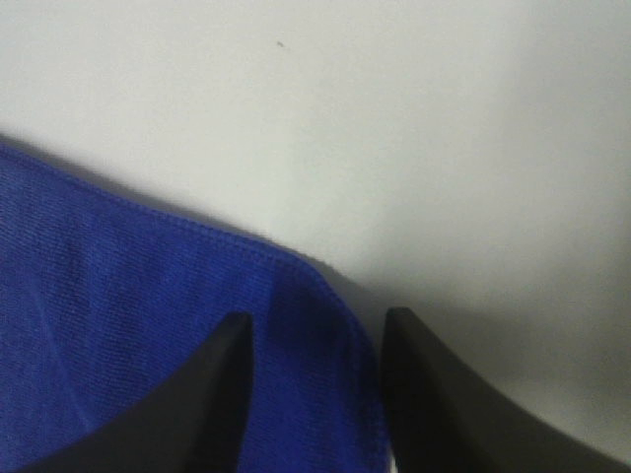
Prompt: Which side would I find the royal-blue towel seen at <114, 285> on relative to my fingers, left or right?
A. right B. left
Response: B.

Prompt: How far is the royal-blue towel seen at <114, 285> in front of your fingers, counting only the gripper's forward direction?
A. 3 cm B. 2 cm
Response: A.

